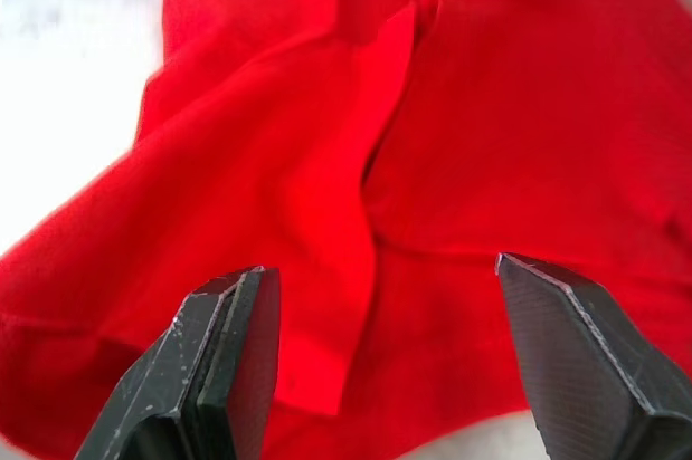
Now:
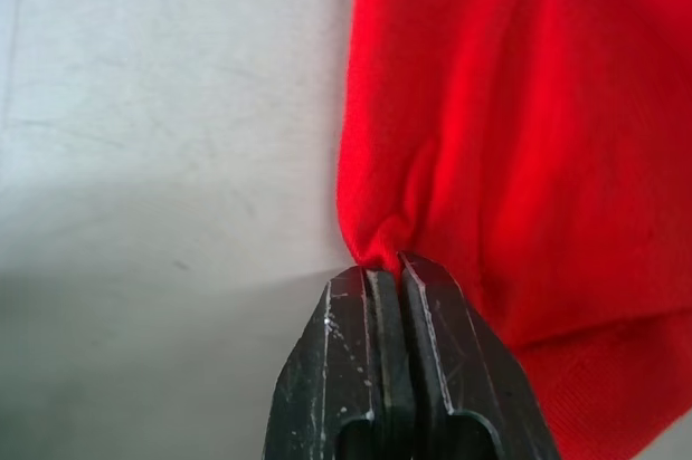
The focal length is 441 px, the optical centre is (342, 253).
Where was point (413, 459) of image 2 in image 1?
on the gripper
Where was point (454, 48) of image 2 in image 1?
[209, 214]
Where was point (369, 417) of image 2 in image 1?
on the gripper
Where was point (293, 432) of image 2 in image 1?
on the gripper
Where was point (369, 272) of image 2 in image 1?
on the gripper
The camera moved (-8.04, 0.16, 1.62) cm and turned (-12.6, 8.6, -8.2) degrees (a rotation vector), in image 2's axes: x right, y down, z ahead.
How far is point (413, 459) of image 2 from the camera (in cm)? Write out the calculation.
Match in image 1: it moves with the camera, so can't triangulate
Estimated depth ≈ 6.2 cm
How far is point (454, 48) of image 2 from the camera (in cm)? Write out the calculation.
Match in image 1: (209, 214)
Lens distortion: small
With the camera's turn undone = (209, 214) rotated by (12.6, -8.6, 8.2) degrees = (139, 81)
Shift in x = 139 - 454 = -315 px
Pixels from centre = 139 - 342 = -203 px
Depth = (focal length · move right - pixels from centre · move ahead) / shift = (441 · (-8.04) - (-203) · 1.62) / (-315) = (-3545.64 - (-328.86)) / (-315) = -3216.78 / (-315) = 10.2 cm
